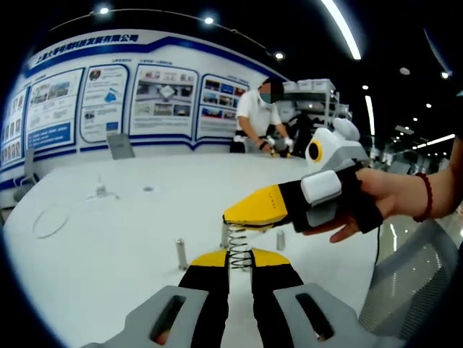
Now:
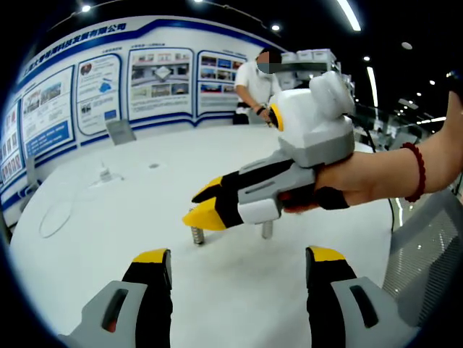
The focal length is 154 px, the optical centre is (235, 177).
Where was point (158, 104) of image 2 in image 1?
[159, 122]
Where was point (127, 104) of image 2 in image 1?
[130, 118]
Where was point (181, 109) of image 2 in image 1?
[180, 130]
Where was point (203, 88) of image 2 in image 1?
[204, 112]
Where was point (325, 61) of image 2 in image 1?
[325, 92]
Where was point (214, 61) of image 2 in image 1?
[217, 86]
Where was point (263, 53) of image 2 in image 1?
[266, 83]
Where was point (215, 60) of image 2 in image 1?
[218, 85]
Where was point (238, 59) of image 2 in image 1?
[240, 85]
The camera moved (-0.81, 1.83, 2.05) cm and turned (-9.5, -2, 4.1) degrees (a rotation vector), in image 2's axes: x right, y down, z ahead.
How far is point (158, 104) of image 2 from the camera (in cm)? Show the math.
In image 1: (159, 122)
Lens distortion: too large to triangulate
Depth ≈ 172.6 cm
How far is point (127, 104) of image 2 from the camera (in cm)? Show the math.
In image 1: (130, 118)
Lens distortion: too large to triangulate
Depth ≈ 144.5 cm
